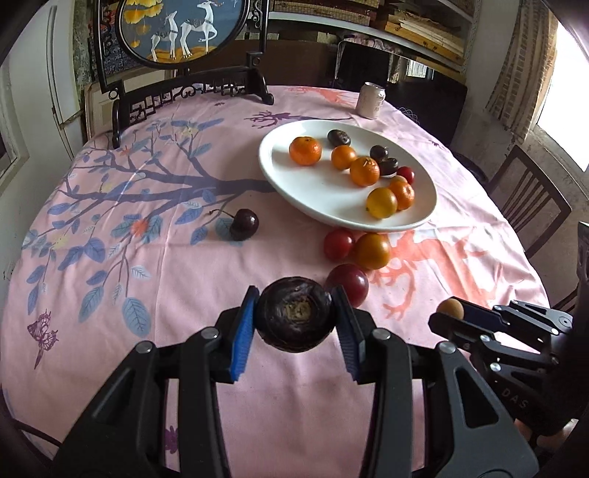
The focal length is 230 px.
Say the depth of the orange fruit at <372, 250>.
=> about 20.2 centimeters
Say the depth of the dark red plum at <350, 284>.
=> about 17.3 centimeters
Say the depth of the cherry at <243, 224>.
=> about 21.7 centimeters
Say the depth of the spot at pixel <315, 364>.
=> about 15.6 centimeters
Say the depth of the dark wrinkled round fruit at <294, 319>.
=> about 10.2 centimeters
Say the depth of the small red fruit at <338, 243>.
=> about 20.9 centimeters
